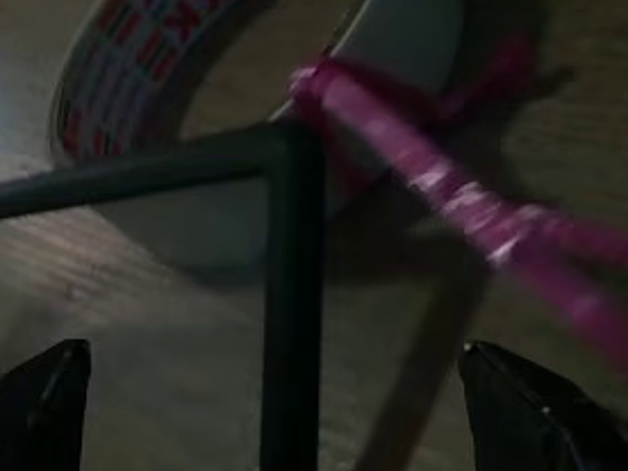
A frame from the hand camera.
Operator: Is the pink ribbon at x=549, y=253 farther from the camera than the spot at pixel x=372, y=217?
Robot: no
